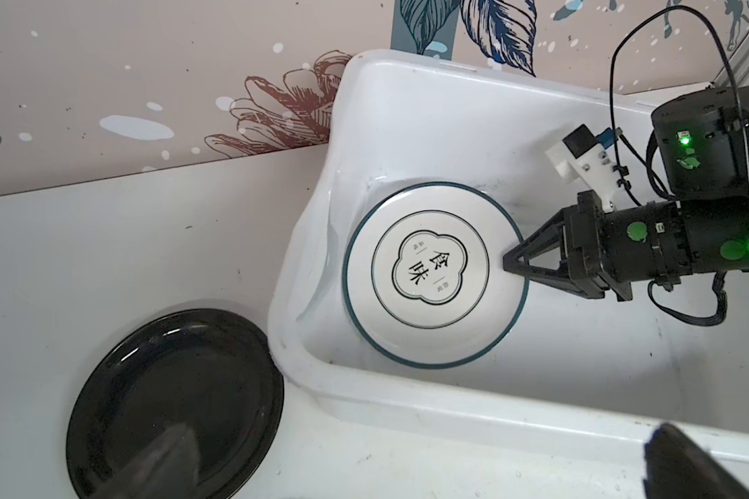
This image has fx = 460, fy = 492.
Operator: If a marble started at the white plastic bin @ (616,425) and rolled straight toward the left edge of the photo, would it cross the photo's centre line?
Robot: yes
Operator: If the photo were rotated 360 degrees, which side would the black plate @ (173,408) end up on, right or left?
Robot: left
